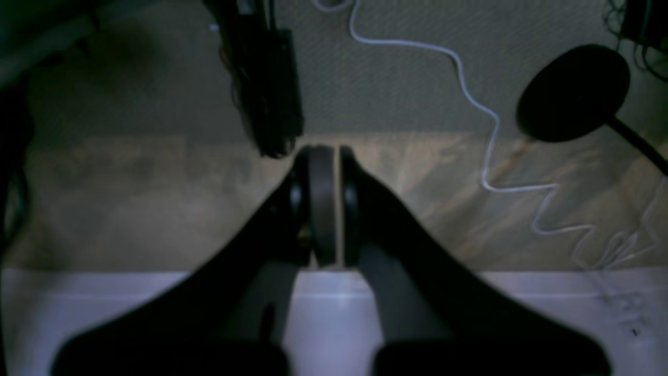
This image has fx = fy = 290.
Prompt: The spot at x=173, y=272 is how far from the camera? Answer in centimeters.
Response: 100.3 cm.

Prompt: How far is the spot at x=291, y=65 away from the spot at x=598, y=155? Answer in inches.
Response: 30.3 in.

